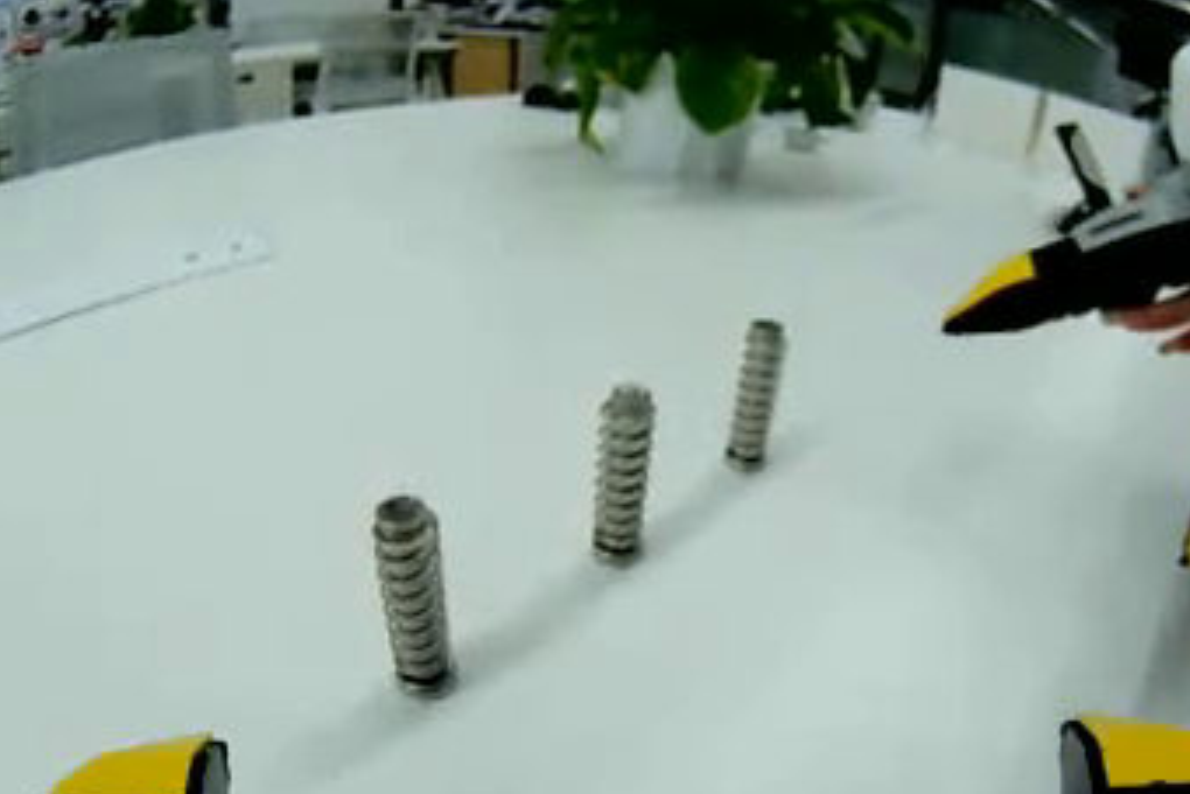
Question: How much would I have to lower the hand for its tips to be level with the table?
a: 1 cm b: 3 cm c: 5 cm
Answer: c

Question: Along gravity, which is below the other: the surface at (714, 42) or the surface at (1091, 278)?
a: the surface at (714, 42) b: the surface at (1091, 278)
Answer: b

